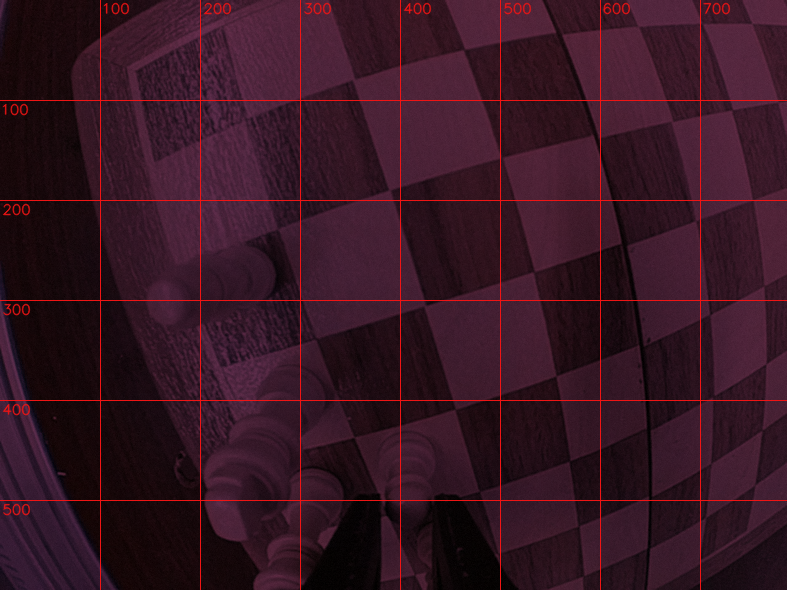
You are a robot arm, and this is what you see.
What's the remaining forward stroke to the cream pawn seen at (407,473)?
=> 0.8 cm
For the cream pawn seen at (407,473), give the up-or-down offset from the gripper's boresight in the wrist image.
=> 0.7 cm up
